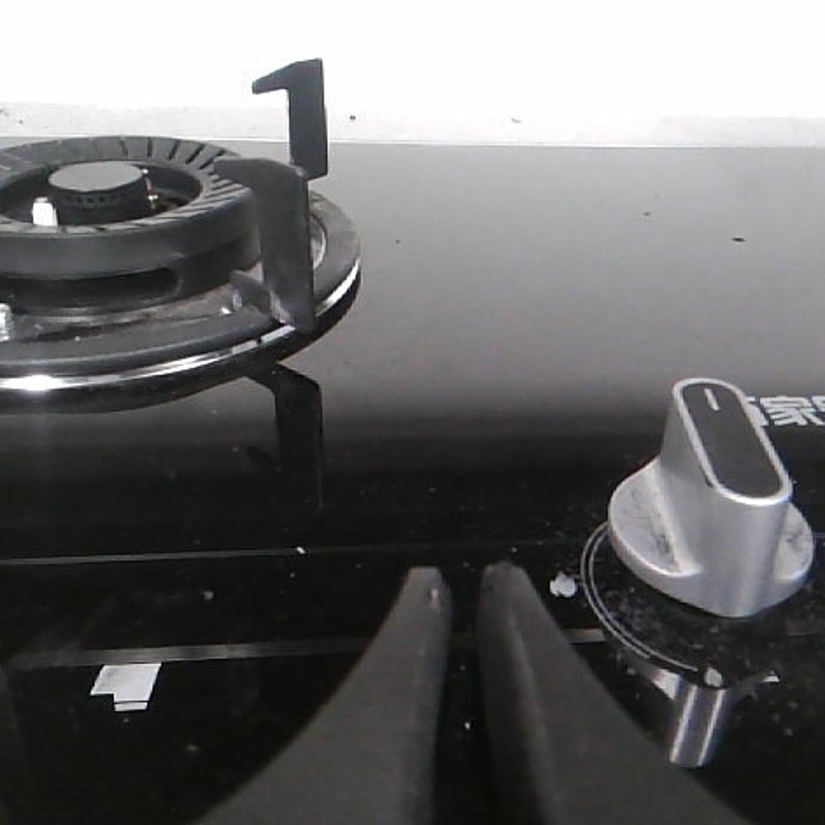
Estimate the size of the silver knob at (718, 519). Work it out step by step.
Physical size ~ 3.9 cm
Opposite edges: (674, 598), (766, 435)
Size in the image = sqrt((766 - 674)**2 + (598 - 435)**2) = 187 px
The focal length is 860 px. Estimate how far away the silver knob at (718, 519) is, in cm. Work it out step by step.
Distance from the camera = focal length * physical size / size in the image = 860 * 3.9 / 187 = 17.9 cm
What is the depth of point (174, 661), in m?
0.18
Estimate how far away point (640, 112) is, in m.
0.57
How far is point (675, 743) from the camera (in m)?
0.16
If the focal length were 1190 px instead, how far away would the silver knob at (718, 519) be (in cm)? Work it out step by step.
Distance from the camera = focal length * physical size / size in the image = 1190 * 3.9 / 187 = 24.8 cm
